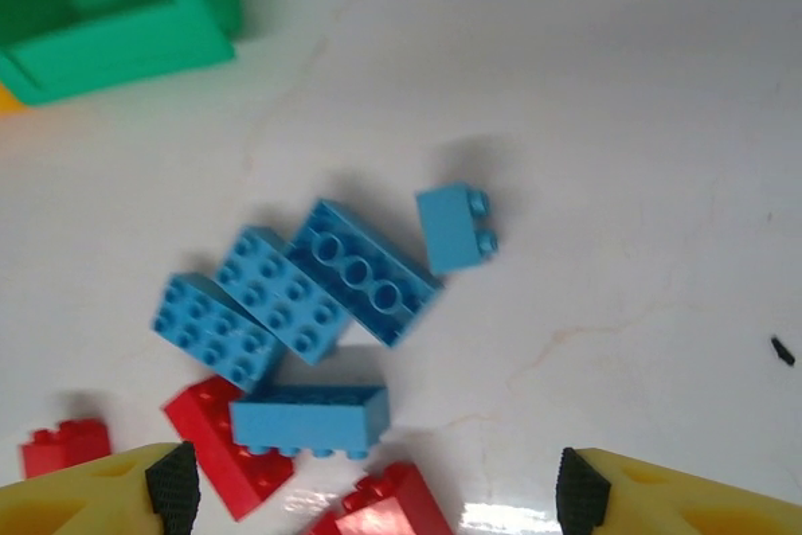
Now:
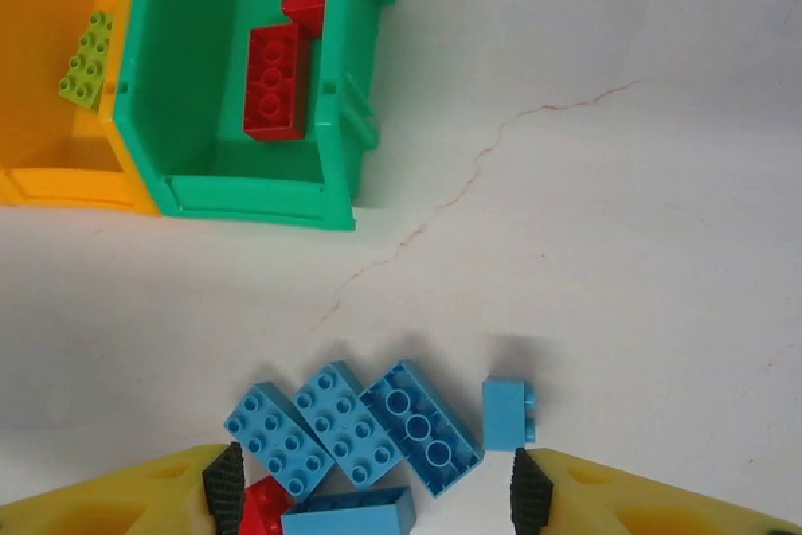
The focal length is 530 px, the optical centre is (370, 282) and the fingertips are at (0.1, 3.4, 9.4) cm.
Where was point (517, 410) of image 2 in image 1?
[462, 218]
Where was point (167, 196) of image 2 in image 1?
[16, 76]
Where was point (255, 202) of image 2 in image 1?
[112, 51]
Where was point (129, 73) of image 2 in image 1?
out of view
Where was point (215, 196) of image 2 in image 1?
[68, 59]
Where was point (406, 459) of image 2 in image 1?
[350, 312]
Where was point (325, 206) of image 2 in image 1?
[186, 30]
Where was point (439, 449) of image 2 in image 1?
[389, 293]
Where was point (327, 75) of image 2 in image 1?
out of view
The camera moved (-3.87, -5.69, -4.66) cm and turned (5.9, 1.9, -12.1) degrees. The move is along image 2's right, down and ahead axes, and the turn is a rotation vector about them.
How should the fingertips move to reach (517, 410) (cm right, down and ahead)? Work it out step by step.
Match in image 1: (462, 218)
Lens distortion: small
With the camera's turn undone = (462, 218) rotated by (-5.9, -1.9, 12.1) degrees = (449, 291)
Disparity in y = 291 - 410 = -119 px
Pixels from centre = 291 - 282 = 9 px
Depth = (focal length × move down - pixels from centre × move ahead) / disparity = (530 × (-5.69) - 9 × (-4.66)) / (-119) = (-3015.7 - (-41.94)) / (-119) = -2973.76 / (-119) = 25.0 cm
Right of the camera = (x - centre x) × depth / focal length = (517 - 370) × 25.0 / 530 = 6.9 cm
Down from the camera = (y - centre y) × depth / focal length = (410 - 282) × 25.0 / 530 = 6.0 cm
Offset = (right, down, depth) - fingertips = (6.9, 6.0, 25.0) - (0.1, 3.4, 9.4) = (6.8, 2.6, 15.6) cm
Would the fingertips close on that exact spot? no
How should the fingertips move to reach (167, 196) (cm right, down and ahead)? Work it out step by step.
Match in image 1: (16, 76)
Lens distortion: small
With the camera's turn undone = (16, 76) rotated by (-5.9, -1.9, 12.1) degrees = (50, 64)
Disparity in y = 64 - 196 = -132 px
Pixels from centre = 64 - 282 = -218 px
Depth = (focal length × move down - pixels from centre × move ahead) / disparity = (530 × (-5.69) - (-218) × (-4.66)) / (-132) = (-3015.7 - 1015.88) / (-132) = -4031.58 / (-132) = 30.5 cm
Right of the camera = (x - centre x) × depth / focal length = (167 - 370) × 30.5 / 530 = -11.7 cm
Down from the camera = (y - centre y) × depth / focal length = (196 - 282) × 30.5 / 530 = -4.9 cm
Offset = (right, down, depth) - fingertips = (-11.7, -4.9, 30.5) - (0.1, 3.4, 9.4) = (-11.8, -8.3, 21.1) cm
Would the fingertips close on that exact spot? no
